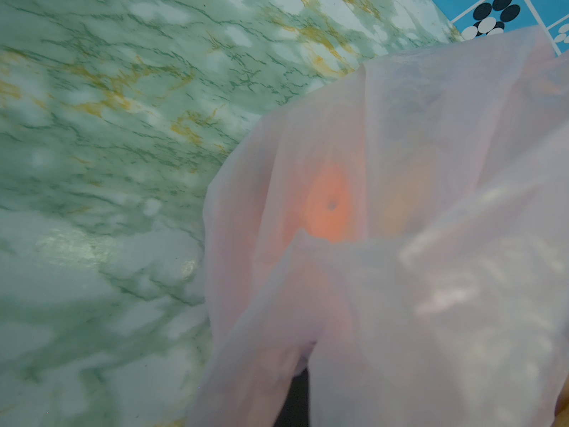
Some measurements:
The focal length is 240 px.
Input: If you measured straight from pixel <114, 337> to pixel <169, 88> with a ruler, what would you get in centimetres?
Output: 12.3 centimetres
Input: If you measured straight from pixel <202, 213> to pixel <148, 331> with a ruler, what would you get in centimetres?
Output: 5.9 centimetres
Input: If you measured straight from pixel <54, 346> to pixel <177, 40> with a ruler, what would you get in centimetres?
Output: 15.7 centimetres
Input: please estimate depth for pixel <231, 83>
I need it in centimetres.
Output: 16.3 centimetres
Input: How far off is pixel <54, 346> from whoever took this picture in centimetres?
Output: 11.9 centimetres
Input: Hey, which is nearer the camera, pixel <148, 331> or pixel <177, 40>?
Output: Pixel <148, 331>
